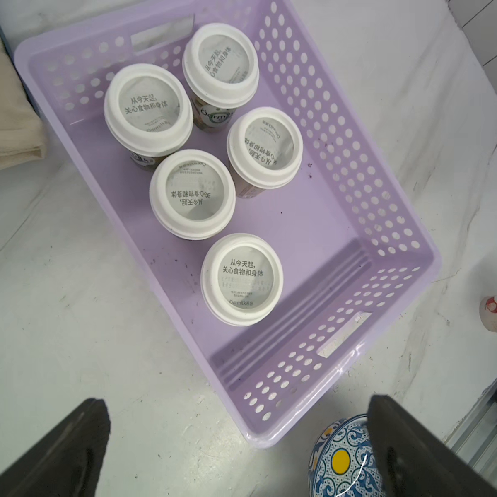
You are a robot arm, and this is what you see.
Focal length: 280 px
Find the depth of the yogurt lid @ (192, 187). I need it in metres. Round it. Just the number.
0.23
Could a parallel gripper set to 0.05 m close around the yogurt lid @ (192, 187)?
No
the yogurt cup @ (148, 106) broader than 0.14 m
No
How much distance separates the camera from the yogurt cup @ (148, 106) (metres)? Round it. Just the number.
0.22
